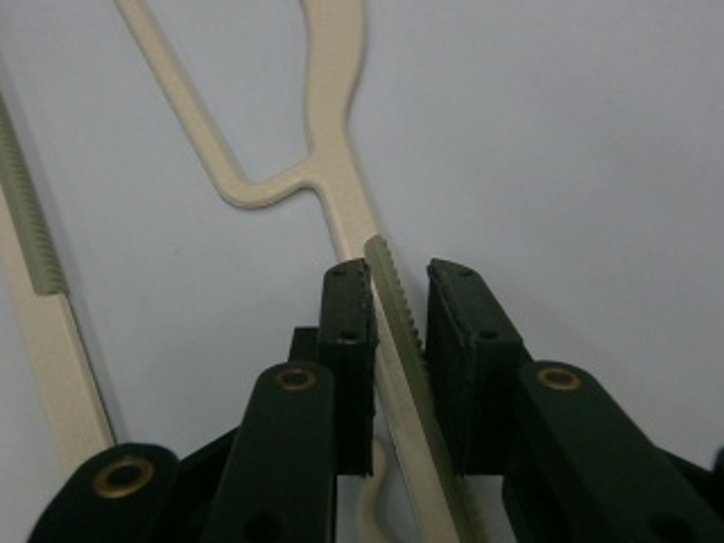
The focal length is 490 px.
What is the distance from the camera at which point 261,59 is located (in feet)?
0.471

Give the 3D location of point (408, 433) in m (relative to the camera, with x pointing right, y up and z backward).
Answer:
(0.008, -0.029, -0.089)

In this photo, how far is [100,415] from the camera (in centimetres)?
9.6

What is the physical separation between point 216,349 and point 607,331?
0.297 ft

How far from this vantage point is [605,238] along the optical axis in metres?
0.124

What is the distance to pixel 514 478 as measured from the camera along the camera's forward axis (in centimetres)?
6.9

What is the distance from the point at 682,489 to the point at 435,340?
46 millimetres

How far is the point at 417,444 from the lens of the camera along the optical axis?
0.088 meters

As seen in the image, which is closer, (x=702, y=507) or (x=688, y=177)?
(x=702, y=507)

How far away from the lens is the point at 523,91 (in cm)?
13.3

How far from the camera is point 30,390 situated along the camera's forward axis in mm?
98

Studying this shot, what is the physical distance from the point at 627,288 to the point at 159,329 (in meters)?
0.110

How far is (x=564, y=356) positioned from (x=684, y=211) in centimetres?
5.9

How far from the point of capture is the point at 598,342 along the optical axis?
118 mm

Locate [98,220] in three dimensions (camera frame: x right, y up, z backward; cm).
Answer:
(-6.3, 1.2, -11.6)

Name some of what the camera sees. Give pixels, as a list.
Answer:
- cream hanger (331, 148)

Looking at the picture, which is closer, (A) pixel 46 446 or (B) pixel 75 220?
(A) pixel 46 446
